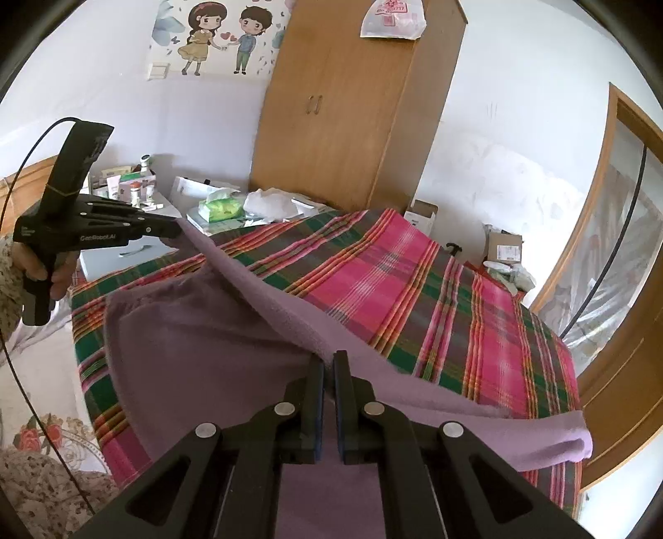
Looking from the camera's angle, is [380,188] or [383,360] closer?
[383,360]

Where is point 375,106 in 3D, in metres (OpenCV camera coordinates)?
(0.185, -0.736, 0.818)

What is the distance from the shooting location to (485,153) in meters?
1.049

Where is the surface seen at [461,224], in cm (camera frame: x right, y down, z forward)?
(76.6, -38.1, 129.9)

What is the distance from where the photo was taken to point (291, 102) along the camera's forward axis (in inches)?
40.29

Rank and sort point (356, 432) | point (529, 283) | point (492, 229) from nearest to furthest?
point (356, 432) < point (529, 283) < point (492, 229)

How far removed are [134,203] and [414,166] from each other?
52.15 inches

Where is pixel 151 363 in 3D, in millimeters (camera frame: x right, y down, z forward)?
(-180, 74, 205)

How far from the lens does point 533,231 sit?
3.358 feet

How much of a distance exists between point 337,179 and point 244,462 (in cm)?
114.5

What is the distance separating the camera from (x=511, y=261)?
1.034 m

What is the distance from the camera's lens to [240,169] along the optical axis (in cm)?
135.4

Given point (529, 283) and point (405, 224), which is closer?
point (405, 224)

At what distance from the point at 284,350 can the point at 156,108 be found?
1.274 metres

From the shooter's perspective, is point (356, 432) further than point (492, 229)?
No

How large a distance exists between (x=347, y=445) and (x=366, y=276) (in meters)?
0.394

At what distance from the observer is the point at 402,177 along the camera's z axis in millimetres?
1157

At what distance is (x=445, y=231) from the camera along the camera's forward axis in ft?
4.518

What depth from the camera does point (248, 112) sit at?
1134 millimetres

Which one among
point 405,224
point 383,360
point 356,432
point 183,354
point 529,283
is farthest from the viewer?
point 529,283

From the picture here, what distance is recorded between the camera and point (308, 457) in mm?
64

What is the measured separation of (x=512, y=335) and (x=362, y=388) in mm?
489

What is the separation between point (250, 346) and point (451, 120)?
152.6 centimetres
